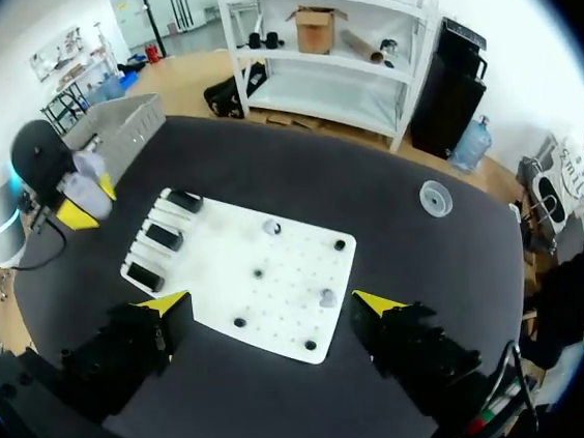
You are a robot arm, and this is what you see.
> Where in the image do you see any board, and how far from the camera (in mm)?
(208, 270), 248 mm
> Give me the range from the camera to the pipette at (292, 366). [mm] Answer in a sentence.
I can't find the pipette in this picture.
